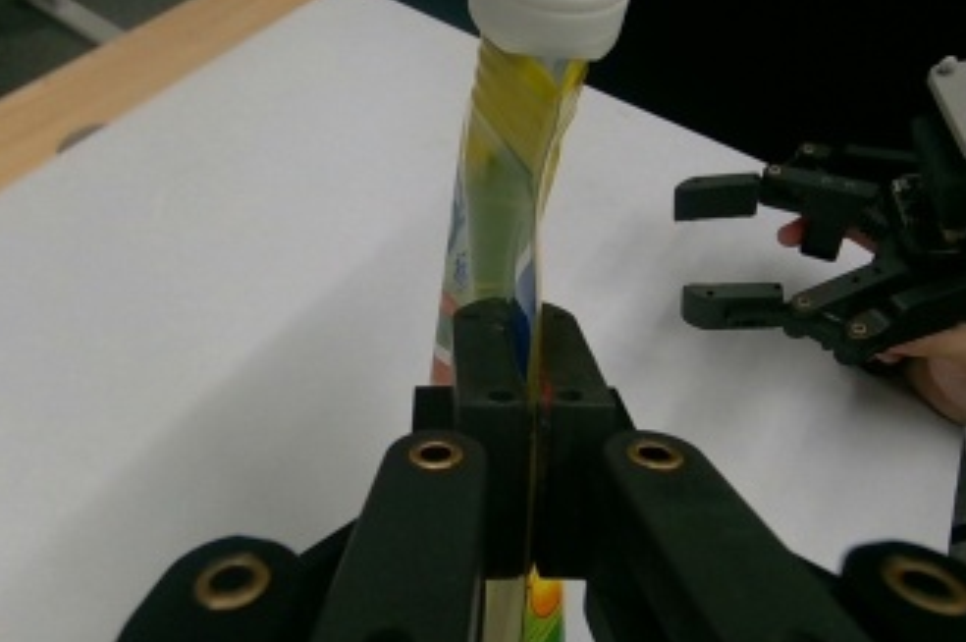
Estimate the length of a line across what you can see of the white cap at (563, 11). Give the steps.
Physical span: about 2.1 cm
Edge pixels: (472, 11), (622, 11)
Span in pixels = 622 - 472 = 150 px
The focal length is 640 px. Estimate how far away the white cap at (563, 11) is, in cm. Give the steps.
Depth = focal length * physical span / span in pixels = 640 * 2.1 / 150 = 9.0 cm
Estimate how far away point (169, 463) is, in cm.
27.4
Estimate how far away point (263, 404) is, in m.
0.295
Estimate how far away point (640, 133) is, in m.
0.440
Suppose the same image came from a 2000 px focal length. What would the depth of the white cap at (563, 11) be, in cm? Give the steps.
Depth = focal length * physical span / span in pixels = 2000 * 2.1 / 150 = 28.0 cm
